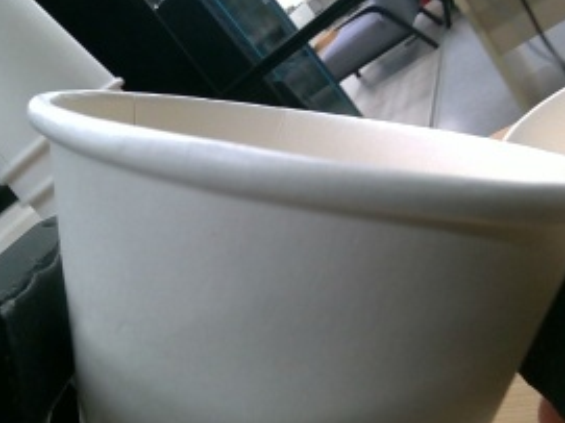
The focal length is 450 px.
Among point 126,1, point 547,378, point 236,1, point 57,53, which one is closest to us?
point 547,378

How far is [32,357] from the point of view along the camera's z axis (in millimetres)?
67

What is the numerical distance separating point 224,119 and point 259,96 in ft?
4.86

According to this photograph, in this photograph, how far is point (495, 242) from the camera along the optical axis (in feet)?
0.17

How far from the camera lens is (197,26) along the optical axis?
4.793 feet

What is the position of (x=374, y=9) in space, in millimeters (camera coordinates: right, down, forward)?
(623, -1388, 3133)

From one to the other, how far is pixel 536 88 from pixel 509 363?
1.88 metres

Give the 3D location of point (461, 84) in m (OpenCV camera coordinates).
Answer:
(0.921, -0.659, 2.401)

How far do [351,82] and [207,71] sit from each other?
2801 millimetres

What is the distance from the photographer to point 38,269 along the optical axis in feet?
0.23

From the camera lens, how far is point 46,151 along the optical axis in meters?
0.21

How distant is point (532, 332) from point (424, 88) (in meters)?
2.87

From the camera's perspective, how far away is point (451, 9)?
3.44 meters

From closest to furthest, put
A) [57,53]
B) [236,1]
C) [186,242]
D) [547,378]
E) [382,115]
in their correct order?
[186,242]
[547,378]
[57,53]
[236,1]
[382,115]

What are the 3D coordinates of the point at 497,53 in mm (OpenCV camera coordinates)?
(677, -503, 1478)

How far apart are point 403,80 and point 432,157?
10.562 feet

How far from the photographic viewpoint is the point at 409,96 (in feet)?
9.10

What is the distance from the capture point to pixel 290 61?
182.3 cm

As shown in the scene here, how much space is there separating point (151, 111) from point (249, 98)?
1.50 metres

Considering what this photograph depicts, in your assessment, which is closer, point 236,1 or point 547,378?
point 547,378

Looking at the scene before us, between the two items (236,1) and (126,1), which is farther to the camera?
(236,1)

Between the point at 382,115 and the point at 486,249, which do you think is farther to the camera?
the point at 382,115

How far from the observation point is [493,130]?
1845 mm
